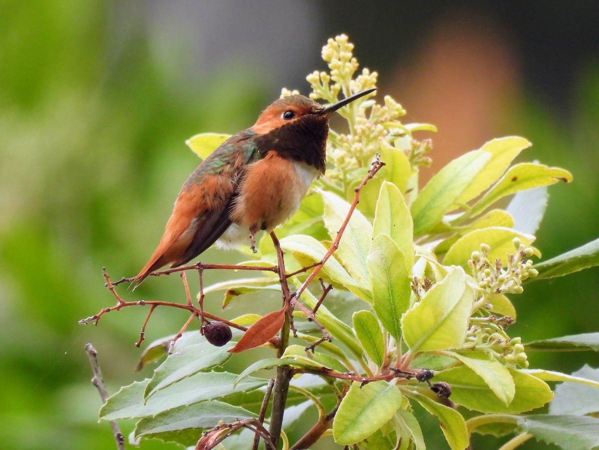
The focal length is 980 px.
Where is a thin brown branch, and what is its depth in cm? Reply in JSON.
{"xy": [156, 304], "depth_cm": 24.2}
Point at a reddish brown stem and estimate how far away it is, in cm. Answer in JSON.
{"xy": [202, 267], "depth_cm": 25.1}
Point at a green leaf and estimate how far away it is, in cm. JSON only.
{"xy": [174, 395], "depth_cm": 25.9}
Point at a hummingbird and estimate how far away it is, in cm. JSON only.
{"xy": [248, 181], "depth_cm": 32.3}
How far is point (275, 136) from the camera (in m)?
0.341
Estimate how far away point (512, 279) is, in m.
0.245
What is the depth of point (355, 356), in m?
0.267
